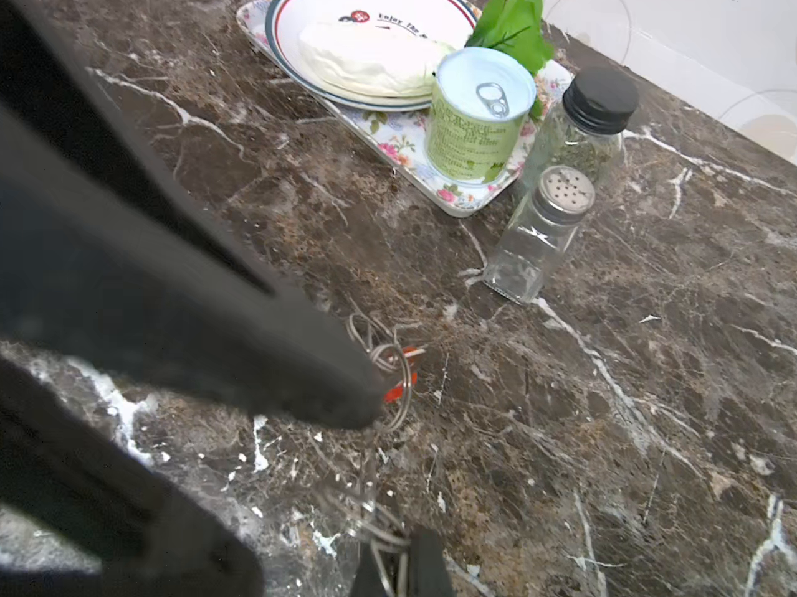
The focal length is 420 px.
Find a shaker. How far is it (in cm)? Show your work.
Location: (536, 237)
Endpoints: (505, 295), (575, 168)
Apparent size = sqrt((575 - 505)^2 + (295 - 168)^2) = 145 px
True size: about 8.9 cm
Distance from the camera = focal length * true size / apparent size = 420 * 8.9 / 145 = 25.8 cm
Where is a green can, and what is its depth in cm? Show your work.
Location: (483, 97)
Endpoints: (433, 97), (518, 133)
Apparent size = sqrt((518 - 433)^2 + (133 - 97)^2) = 92 px
True size: about 6.7 cm
Distance from the camera = focal length * true size / apparent size = 420 * 6.7 / 92 = 30.6 cm
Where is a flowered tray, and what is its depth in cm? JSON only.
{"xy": [396, 133], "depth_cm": 36.2}
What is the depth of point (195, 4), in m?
0.413
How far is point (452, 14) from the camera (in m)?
0.415
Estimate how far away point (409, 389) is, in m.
0.268
